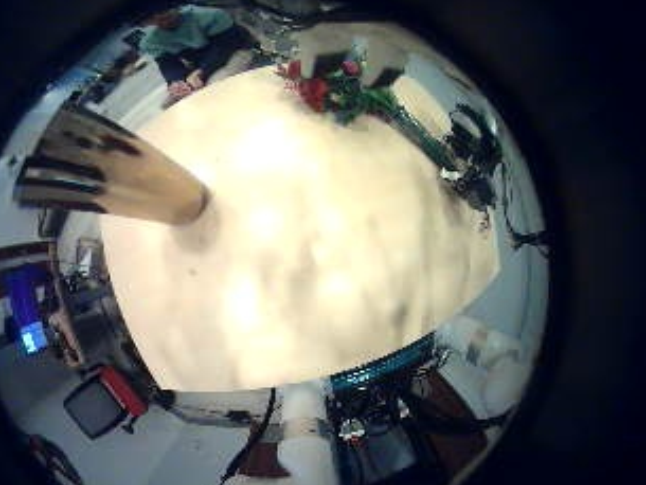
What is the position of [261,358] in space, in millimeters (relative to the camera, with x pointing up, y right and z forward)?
(-226, -103, 237)

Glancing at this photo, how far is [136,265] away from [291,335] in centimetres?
37.9

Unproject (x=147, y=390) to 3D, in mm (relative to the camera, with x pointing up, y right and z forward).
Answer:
(-1191, -1289, 333)

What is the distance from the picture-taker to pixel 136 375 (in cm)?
33.6

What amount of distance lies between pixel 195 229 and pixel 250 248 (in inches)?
4.51

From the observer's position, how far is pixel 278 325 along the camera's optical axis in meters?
0.250

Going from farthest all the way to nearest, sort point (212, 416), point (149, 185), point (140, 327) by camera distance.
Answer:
1. point (212, 416)
2. point (140, 327)
3. point (149, 185)

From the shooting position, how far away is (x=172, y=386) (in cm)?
16.7

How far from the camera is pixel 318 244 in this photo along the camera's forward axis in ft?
0.904

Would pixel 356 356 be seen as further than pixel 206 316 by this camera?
Yes

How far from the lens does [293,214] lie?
0.270 metres

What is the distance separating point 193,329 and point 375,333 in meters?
0.372

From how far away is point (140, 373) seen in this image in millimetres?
386

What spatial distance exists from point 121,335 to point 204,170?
5.687 feet

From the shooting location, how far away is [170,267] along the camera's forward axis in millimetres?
206

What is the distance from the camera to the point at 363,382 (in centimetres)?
35.0

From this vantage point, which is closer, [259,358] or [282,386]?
[259,358]

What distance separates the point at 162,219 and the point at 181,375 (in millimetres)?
379

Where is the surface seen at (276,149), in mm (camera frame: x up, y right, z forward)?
(176, -71, 273)

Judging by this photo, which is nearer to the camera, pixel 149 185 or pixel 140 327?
pixel 149 185

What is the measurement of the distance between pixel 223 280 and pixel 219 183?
0.183 metres

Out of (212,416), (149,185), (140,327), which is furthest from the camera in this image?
(212,416)

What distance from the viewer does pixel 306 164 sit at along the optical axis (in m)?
0.282
